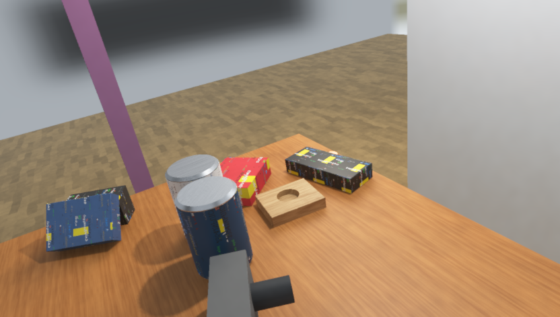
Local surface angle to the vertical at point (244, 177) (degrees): 90
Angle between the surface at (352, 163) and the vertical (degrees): 90
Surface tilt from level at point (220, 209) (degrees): 89
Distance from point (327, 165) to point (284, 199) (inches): 4
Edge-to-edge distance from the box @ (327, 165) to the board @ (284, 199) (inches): 1
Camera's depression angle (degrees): 26
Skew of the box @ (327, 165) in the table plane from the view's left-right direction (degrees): 45
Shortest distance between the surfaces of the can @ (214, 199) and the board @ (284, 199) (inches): 2
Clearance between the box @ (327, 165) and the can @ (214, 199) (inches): 7
